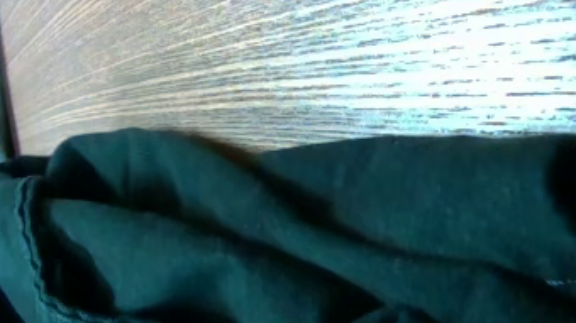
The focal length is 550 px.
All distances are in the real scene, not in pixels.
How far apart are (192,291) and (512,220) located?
0.077m

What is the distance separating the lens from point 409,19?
8.7 centimetres

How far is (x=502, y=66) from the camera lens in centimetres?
7.3

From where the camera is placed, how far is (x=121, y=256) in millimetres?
136

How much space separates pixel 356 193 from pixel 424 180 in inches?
0.67

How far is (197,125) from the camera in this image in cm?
16.1

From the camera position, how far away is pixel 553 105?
6.7 cm

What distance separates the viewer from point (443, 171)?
80 mm

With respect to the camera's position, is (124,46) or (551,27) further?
(124,46)

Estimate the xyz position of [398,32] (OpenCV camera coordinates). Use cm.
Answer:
(1.8, -2.1, 8.9)

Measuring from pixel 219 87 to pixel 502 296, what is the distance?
0.313 ft

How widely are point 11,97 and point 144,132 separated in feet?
1.018

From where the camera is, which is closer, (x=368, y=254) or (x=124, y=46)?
(x=368, y=254)

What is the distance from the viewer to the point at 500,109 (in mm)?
74

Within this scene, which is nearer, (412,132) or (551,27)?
(551,27)

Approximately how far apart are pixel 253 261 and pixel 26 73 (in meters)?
0.310

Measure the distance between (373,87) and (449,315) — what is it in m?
0.041

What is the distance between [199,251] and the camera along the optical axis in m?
0.120

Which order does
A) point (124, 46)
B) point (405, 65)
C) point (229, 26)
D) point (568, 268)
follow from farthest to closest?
point (124, 46)
point (229, 26)
point (405, 65)
point (568, 268)

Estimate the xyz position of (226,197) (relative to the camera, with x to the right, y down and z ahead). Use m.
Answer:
(-0.013, 0.008, 0.126)

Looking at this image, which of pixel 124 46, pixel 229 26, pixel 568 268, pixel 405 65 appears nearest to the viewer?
pixel 568 268

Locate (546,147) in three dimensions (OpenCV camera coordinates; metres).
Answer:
(0.032, -0.002, 0.065)

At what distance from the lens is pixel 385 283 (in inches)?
3.50
